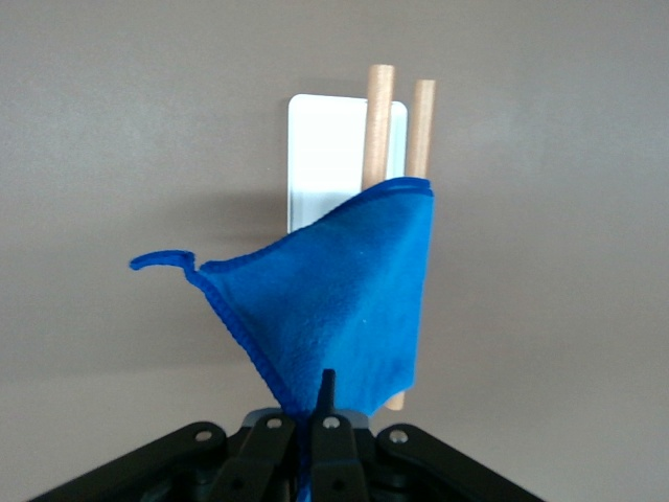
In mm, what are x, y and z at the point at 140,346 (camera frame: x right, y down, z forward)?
(-176, 81, 359)

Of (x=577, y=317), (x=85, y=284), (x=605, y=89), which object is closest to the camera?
(x=85, y=284)

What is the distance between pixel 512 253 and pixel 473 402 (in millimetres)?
175

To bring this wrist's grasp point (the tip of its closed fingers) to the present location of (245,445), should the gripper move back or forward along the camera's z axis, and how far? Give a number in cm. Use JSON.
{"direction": "back", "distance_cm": 5.5}

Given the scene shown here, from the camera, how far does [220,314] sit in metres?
0.160

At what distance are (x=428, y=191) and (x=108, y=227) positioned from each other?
0.851 ft

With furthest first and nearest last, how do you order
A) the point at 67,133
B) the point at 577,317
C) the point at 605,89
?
the point at 577,317
the point at 605,89
the point at 67,133

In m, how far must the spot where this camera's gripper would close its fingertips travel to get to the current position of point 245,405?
0.257

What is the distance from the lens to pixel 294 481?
12.2 cm

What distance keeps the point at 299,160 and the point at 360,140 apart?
59mm

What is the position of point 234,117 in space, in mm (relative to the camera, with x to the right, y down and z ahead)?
(-87, -117, 342)

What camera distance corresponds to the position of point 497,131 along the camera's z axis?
40.3 centimetres

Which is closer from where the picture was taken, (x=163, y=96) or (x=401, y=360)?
(x=401, y=360)

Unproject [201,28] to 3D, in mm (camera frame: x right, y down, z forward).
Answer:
(-110, -182, 322)

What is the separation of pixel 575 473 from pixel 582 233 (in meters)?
0.318

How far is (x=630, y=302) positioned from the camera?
19.28 inches

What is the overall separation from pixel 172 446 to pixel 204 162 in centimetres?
27.7

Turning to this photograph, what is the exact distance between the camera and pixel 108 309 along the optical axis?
1.136 feet

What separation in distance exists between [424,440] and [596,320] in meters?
0.469

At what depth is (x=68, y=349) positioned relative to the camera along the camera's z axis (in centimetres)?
34.4

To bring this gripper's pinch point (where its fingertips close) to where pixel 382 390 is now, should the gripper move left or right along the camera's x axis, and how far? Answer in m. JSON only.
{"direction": "right", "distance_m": 0.039}

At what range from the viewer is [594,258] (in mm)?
463

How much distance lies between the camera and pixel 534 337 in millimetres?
463

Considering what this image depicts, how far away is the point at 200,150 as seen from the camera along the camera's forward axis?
1.116ft

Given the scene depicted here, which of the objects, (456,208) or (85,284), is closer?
(85,284)

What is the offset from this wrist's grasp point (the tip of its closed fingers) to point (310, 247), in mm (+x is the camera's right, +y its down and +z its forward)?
(-3, -66, 43)
